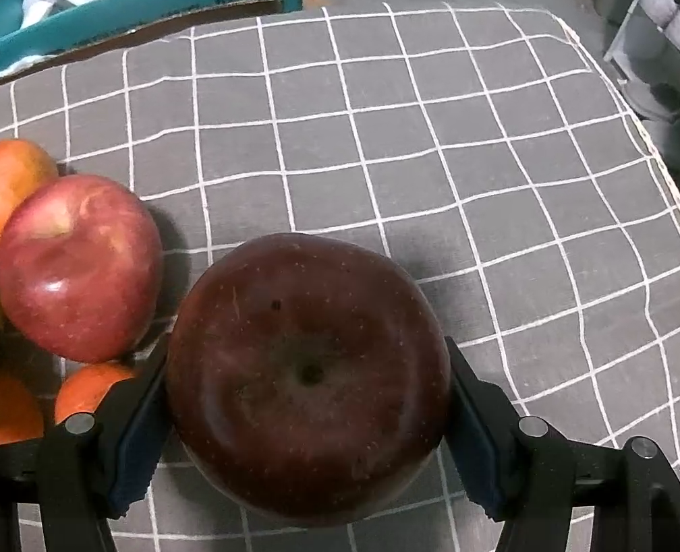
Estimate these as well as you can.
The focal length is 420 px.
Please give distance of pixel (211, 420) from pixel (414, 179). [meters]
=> Roughly 0.16 meters in a straight line.
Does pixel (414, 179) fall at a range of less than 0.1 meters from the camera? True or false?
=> false
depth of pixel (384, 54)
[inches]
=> Roughly 8 inches from the viewpoint.
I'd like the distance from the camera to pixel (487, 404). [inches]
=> 3 inches or so.
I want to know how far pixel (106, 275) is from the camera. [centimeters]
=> 12 centimeters or so.
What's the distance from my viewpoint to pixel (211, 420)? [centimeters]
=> Roughly 8 centimeters from the viewpoint.
